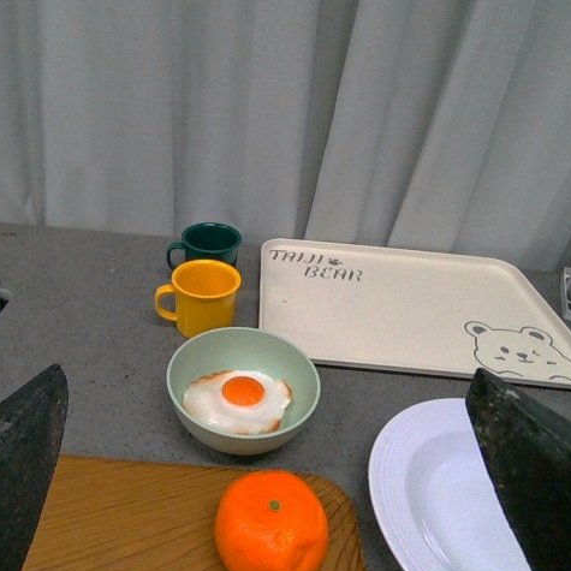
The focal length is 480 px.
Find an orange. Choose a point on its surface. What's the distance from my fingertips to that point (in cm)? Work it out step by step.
Where the fingertips would meet: pixel (267, 382), depth ≈ 10.2 cm
Orange: pixel (272, 528), depth ≈ 29.6 cm
Ahead = object depth − fingertip depth = 29.6 − 10.2 = 19.4 cm
Right of the fingertips ≈ 2.3 cm
Down from the fingertips ≈ 12.6 cm
Straight-line distance = √(ahead² + right² + down²) = √(19.4² + 2.3² + 12.6²) = 23.2 cm
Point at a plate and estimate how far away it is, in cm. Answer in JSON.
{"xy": [442, 523], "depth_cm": 37.0}
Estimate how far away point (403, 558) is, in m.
0.318
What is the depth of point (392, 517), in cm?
34.5
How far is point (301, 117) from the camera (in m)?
0.634
